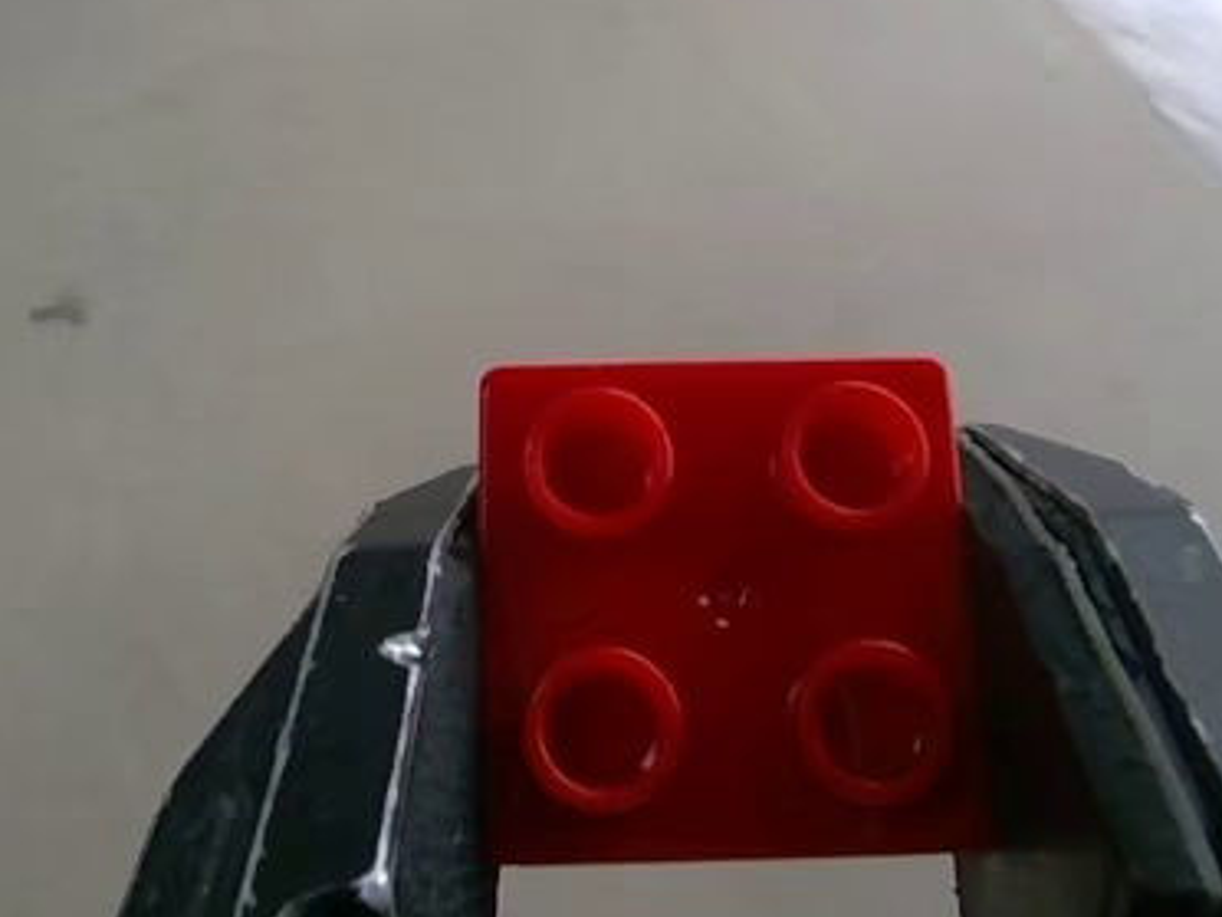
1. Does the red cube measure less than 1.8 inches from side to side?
yes
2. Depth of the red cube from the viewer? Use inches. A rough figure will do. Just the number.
3
